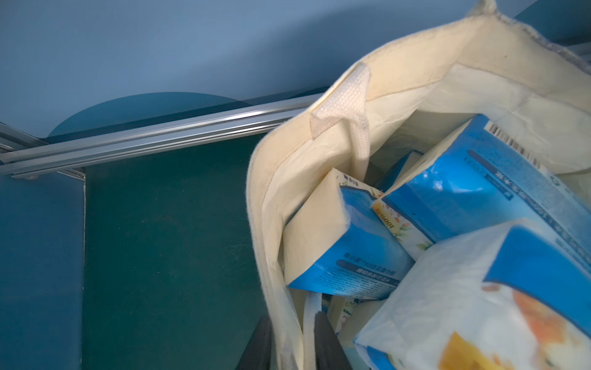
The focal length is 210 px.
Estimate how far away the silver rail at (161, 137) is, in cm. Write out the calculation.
True size ≈ 4.5 cm
Opposite edges: (159, 124), (164, 150)
Apparent size = √((164 - 159)² + (150 - 124)²) = 26 px
Depth = focal length · true size / apparent size = 210 · 4.5 / 26 = 36.3 cm
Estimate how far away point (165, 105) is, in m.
0.352
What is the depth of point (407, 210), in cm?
13.7
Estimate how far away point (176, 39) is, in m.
0.250
